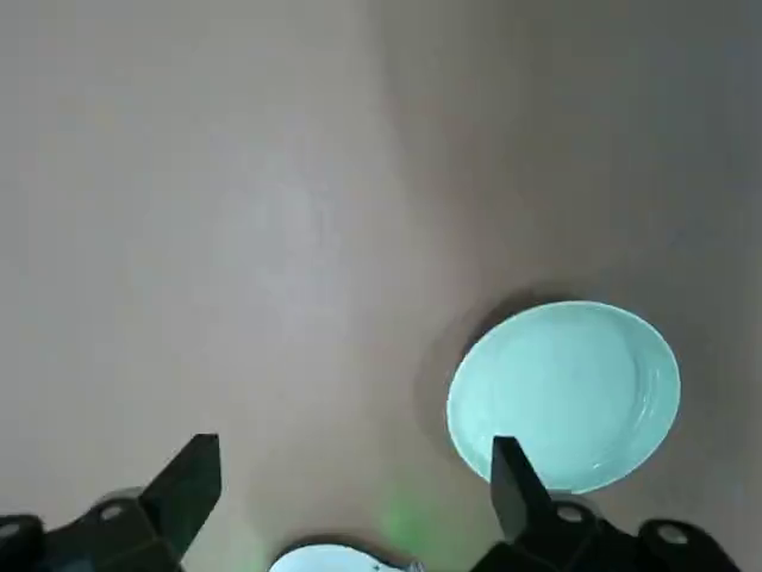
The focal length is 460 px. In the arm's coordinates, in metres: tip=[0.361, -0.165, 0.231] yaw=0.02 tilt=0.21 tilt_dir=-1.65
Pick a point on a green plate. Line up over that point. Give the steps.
Green plate: pixel (566, 393)
Where the gripper would land: (383, 261)
Offset right in the image ≈ 0.163 m
Offset up in the image ≈ -0.123 m
Image right, in the arm's axes = (cos(yaw), sin(yaw)) = (cos(0.02), sin(0.02)) = (1.000, 0.020)
Image up, in the arm's axes = (-sin(yaw), cos(yaw)) = (-0.020, 1.000)
Move = offset right * image right + offset up * image up = 0.163 * (1.000, 0.020) + (-0.123) * (-0.020, 1.000) = (0.165, -0.120) m
Target = tip + move = (0.361, -0.165) + (0.165, -0.120) = (0.526, -0.285) m
Distance to move = sqrt(0.165^2 + (-0.120)^2) = 0.204 m
Lined up to begin with (within 0.02 m)? 0.204 >= 0.02, so no
